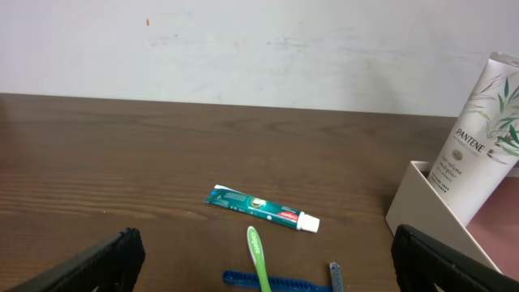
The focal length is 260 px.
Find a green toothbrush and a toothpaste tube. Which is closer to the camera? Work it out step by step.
Green toothbrush: pixel (253, 238), depth ~ 27.9 cm
Toothpaste tube: pixel (225, 198), depth ~ 33.4 cm
Depths: 27.9 < 33.4
Closer: green toothbrush
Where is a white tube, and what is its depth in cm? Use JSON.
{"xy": [476, 161], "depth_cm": 22.5}
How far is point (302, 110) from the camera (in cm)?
61.4
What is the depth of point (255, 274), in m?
0.256
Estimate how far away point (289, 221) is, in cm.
30.4
